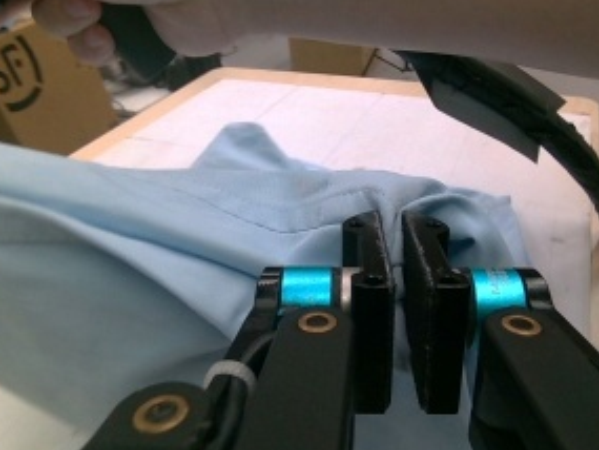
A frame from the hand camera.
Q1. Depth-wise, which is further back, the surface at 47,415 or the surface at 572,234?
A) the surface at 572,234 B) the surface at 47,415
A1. A

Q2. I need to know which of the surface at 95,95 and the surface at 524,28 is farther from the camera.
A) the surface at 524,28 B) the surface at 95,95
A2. B

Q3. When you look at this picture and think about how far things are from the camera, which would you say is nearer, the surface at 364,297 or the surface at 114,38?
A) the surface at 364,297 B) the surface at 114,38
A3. A

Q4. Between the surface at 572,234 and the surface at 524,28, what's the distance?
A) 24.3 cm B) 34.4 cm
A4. A

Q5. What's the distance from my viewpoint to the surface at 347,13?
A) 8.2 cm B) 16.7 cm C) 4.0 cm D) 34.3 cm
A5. B

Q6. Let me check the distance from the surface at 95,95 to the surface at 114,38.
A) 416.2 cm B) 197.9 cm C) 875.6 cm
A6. B

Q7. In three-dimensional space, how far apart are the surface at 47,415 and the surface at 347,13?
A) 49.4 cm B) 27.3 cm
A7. B

